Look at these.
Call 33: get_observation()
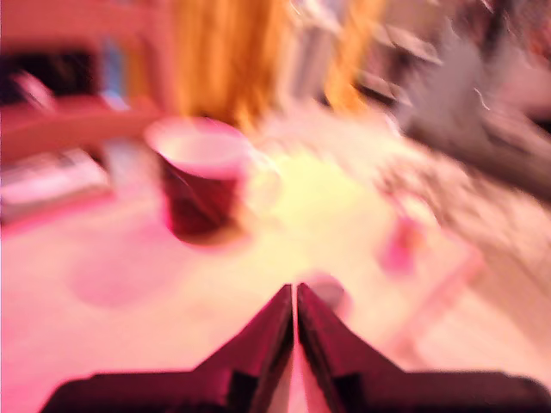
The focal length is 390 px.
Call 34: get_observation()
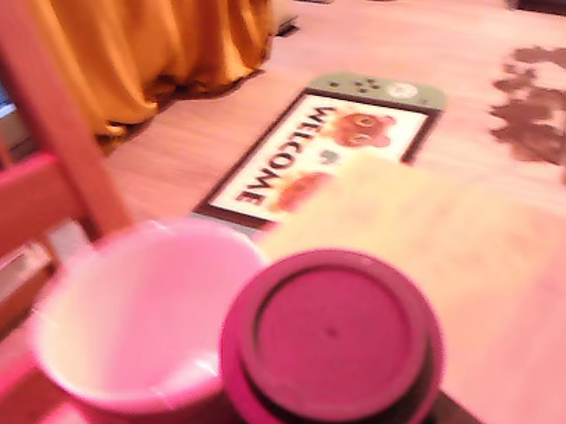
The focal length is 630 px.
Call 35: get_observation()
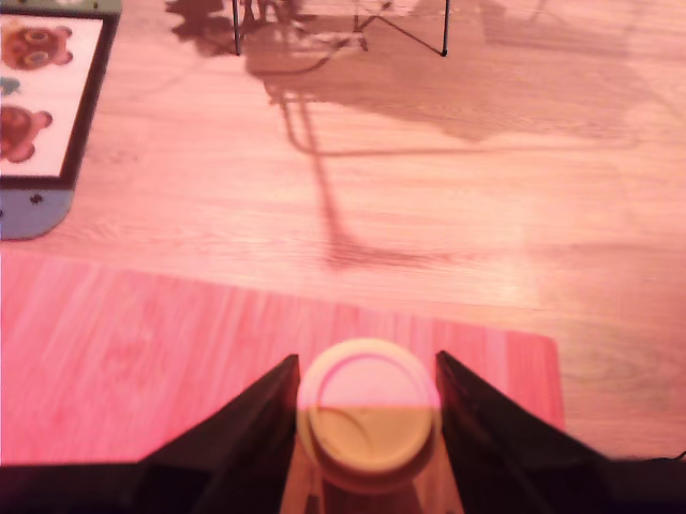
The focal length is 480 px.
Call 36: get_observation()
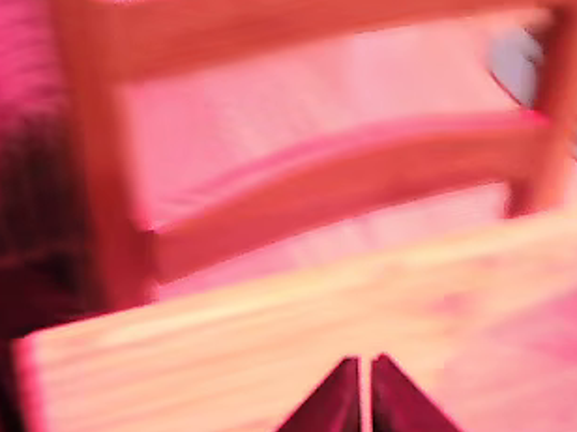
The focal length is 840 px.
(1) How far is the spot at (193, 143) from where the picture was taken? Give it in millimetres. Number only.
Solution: 1354
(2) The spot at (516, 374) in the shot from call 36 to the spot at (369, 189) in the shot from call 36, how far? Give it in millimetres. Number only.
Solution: 245
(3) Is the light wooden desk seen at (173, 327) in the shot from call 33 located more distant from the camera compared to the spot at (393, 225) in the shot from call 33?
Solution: no
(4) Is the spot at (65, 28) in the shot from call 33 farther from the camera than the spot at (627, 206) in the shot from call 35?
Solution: no
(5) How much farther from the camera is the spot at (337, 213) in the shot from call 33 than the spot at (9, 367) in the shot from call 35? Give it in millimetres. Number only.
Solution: 252
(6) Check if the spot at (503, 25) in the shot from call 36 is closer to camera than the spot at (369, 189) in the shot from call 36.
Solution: no
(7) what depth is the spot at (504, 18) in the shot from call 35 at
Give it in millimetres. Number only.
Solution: 1574
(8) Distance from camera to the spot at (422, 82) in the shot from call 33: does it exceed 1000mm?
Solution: yes
